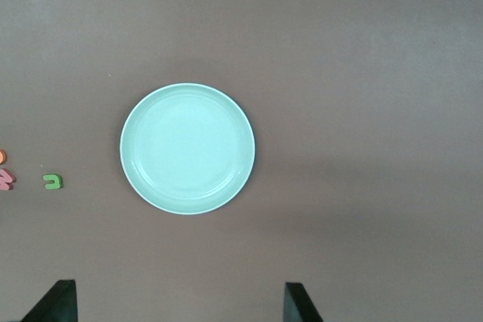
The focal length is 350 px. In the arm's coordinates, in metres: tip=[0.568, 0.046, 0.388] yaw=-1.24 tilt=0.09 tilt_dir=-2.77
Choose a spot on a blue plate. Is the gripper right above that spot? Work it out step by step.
Blue plate: pixel (187, 147)
Going straight down, the gripper lands at: (196, 149)
Offset right in the image ≈ -0.013 m
Offset up in the image ≈ 0.003 m
Image right, in the arm's axes = (cos(yaw), sin(yaw)) = (cos(-1.24), sin(-1.24)) = (0.325, -0.946)
Image up, in the arm's axes = (-sin(yaw), cos(yaw)) = (0.946, 0.325)
Move = offset right × image right + offset up × image up = -0.013 × (0.325, -0.946) + 0.003 × (0.946, 0.325) = (-0.001, 0.013) m
New position = tip + move = (0.568, 0.046) + (-0.001, 0.013) = (0.567, 0.059) m
Distance to move = √((-0.001)² + 0.013²) = 0.013 m
Lined up (within 0.02 m)? 0.013 < 0.02, so yes
